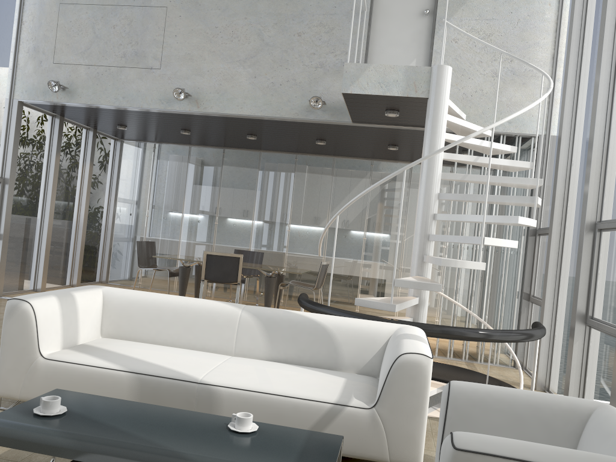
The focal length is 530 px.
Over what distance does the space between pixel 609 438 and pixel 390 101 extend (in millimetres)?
4070

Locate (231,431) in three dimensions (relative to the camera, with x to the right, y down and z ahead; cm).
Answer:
(-33, 86, 230)

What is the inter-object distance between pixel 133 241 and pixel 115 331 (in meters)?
6.25

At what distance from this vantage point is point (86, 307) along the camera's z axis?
148 inches

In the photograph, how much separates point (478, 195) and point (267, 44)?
3421mm

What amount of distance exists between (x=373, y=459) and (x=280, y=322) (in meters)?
1.17

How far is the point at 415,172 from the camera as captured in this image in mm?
9069

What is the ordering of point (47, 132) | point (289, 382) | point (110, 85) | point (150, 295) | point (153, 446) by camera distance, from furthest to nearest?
point (47, 132)
point (110, 85)
point (150, 295)
point (289, 382)
point (153, 446)

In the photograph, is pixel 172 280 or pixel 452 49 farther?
pixel 172 280

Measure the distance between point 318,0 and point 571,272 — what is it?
431cm

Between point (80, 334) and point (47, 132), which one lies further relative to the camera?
point (47, 132)

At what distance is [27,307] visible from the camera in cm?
325

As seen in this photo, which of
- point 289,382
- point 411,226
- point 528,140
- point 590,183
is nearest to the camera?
point 289,382

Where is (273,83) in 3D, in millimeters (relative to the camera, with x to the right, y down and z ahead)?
(-431, -1841, 6650)

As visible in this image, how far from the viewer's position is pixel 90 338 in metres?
3.78

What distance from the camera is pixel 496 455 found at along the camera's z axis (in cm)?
156

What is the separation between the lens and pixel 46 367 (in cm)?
321

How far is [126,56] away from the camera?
22.9 feet

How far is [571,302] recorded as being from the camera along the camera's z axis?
4.80 m

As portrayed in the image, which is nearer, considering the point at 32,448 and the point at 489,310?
the point at 32,448

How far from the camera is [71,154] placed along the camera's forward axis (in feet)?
28.5

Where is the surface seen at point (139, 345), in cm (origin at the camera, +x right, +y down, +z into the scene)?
(-116, 79, 370)

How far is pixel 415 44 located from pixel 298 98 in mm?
1564
